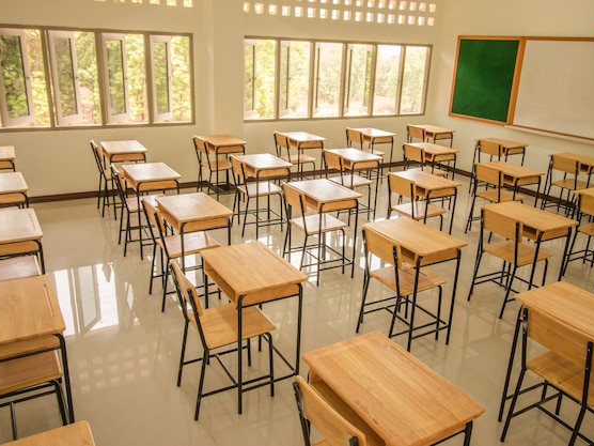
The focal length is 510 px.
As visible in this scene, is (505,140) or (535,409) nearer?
(535,409)

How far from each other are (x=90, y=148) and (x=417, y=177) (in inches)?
172

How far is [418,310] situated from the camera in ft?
14.3

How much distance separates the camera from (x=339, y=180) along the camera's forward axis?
259 inches

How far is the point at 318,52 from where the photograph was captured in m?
8.37

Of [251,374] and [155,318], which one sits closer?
[251,374]

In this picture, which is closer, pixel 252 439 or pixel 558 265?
pixel 252 439

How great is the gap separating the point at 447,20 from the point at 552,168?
12.4 ft

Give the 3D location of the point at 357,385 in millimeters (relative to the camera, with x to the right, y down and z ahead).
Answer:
(253, 679, 2126)

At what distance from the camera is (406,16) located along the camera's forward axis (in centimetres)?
895

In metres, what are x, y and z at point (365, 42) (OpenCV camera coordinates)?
(1.18, -3.08, 8.67)

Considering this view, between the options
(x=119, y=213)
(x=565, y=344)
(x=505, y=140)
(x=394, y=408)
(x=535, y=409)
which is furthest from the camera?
(x=505, y=140)

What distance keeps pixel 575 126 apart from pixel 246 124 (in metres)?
4.90

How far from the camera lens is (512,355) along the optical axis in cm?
296

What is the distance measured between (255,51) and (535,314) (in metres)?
6.31

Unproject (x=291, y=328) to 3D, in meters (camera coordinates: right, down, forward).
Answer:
(-0.05, 0.83, 4.01)

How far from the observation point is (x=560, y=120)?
751 centimetres

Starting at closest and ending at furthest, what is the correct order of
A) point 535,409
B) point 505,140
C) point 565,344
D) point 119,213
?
point 565,344, point 535,409, point 119,213, point 505,140

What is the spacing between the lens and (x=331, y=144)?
8.95m

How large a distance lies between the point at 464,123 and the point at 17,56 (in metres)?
7.07

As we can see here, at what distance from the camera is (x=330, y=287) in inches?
187

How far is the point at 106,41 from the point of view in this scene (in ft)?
22.2

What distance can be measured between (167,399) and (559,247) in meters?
4.85
